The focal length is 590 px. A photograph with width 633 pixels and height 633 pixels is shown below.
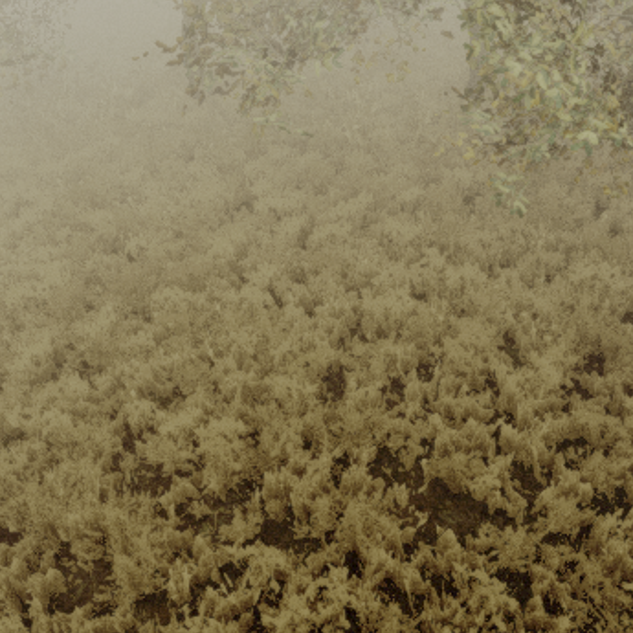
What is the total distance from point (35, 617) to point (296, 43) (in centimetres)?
896

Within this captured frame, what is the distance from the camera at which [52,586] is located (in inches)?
219

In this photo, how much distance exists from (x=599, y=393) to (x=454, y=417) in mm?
1638

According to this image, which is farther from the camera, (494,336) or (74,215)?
(74,215)

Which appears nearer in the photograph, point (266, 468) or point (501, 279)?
point (266, 468)

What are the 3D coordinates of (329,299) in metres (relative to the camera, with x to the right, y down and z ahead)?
(0.17, -0.26, 7.80)

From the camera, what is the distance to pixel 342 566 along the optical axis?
5.50m

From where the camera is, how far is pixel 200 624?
4815 mm

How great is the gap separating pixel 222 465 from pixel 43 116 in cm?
1134

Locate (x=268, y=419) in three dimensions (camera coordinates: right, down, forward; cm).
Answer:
(-49, 101, 618)

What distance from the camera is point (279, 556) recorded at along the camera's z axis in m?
5.37

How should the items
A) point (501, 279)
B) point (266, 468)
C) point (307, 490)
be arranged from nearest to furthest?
point (307, 490), point (266, 468), point (501, 279)

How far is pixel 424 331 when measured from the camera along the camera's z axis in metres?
7.32

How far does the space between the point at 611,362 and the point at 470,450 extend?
80.7 inches

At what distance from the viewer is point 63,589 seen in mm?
5546

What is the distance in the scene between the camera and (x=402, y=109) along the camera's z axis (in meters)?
12.2

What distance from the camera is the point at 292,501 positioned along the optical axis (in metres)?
5.63

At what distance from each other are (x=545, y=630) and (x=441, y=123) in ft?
28.9

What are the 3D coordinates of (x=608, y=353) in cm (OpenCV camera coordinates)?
(328, 37, 670)

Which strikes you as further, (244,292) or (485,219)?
(485,219)

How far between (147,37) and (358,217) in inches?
538

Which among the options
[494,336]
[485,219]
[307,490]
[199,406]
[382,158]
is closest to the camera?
[307,490]

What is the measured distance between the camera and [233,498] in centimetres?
616
